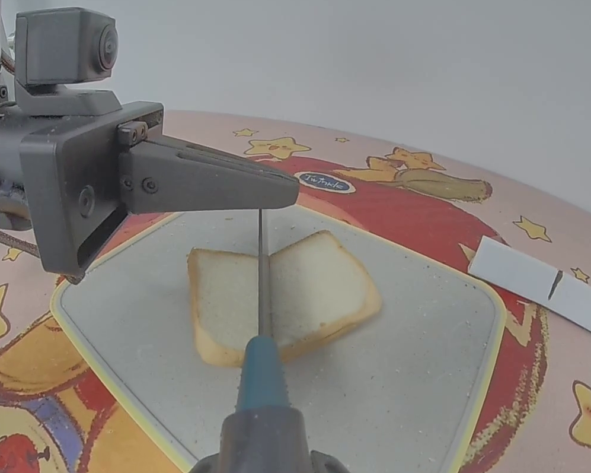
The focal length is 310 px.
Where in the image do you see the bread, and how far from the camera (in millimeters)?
(284, 302), 165 millimeters

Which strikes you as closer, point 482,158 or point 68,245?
point 68,245

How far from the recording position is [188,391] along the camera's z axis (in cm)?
12.9

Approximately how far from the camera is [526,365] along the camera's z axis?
0.148 m

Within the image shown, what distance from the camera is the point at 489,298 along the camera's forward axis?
0.185 meters

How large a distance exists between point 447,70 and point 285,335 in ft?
1.272

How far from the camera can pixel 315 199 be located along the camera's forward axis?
0.945ft

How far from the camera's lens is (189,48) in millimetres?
518

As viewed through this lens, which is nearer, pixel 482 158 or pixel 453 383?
pixel 453 383

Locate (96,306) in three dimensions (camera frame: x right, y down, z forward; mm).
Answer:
(-129, 41, 171)

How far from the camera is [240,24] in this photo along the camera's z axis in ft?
1.487

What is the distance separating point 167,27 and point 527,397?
2.344ft

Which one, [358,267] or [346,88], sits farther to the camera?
[346,88]

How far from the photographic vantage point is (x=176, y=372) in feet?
0.449

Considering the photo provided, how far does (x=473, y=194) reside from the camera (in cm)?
32.0

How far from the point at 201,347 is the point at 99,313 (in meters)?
0.083

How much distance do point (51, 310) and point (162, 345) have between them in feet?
0.315

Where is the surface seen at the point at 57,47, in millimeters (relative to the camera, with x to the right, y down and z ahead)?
(-87, -77, 91)
